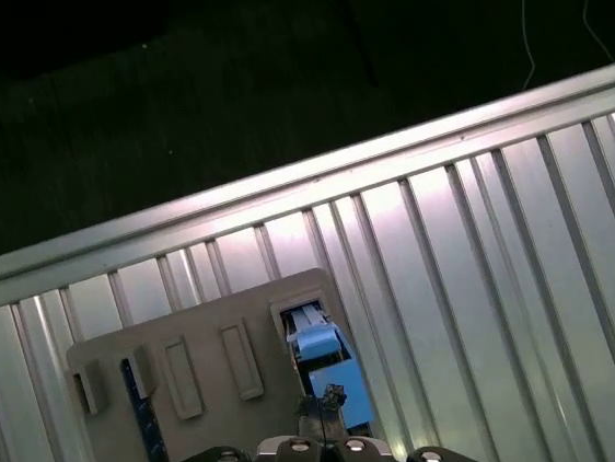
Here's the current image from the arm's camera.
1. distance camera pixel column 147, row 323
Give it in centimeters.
That's 32.1 cm.
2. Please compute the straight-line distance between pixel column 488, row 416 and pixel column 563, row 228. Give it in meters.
Looks like 0.160 m.
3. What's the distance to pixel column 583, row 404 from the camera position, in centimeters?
Looks like 34.4 cm.
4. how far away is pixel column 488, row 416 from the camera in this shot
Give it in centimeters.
Roughly 33.9 cm from the viewpoint.
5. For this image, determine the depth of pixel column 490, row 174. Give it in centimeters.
About 35.0 cm.
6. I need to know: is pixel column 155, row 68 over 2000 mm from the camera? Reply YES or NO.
NO
